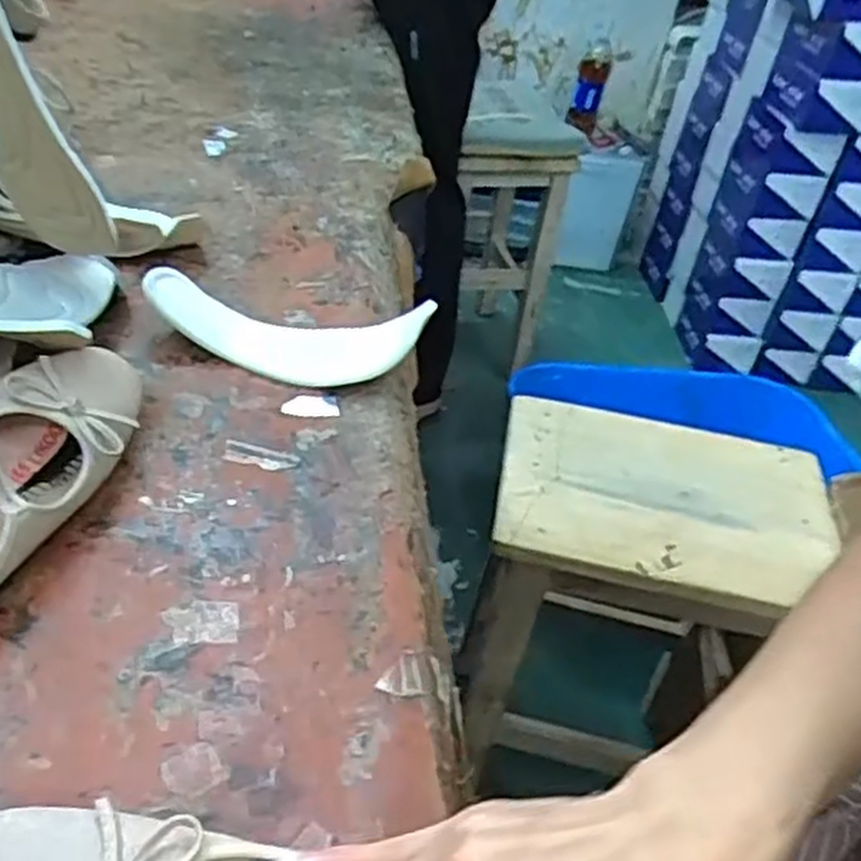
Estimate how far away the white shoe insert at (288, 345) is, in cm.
61.3
